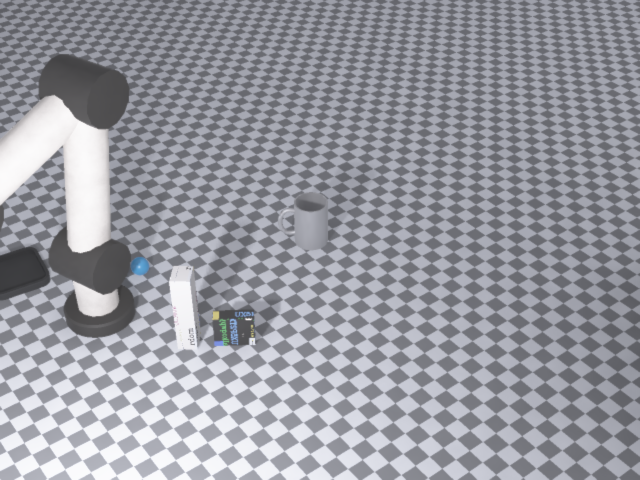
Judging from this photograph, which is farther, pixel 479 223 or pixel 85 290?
pixel 479 223

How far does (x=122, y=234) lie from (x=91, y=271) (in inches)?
15.04

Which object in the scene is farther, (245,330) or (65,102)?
(245,330)

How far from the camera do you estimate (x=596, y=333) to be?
6.372 feet

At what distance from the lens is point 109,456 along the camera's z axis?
170.2cm

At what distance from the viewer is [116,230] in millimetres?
2211

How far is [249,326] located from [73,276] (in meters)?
0.353

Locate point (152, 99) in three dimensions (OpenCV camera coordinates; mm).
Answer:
(-465, -390, 2675)

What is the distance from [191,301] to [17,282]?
0.469 meters

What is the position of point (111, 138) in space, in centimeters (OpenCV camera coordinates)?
(-54.5, -26.5, 251.8)

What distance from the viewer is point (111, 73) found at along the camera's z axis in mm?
1677

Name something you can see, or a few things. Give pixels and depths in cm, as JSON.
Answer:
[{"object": "ball", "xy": [139, 266], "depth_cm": 206.1}]

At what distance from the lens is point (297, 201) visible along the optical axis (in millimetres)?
2136

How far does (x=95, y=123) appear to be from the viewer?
168.5 cm

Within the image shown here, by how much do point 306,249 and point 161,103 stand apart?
76.1 centimetres

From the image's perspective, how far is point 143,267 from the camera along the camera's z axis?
6.771ft

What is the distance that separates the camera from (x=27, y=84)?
2.743m

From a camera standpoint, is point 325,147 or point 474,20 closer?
point 325,147
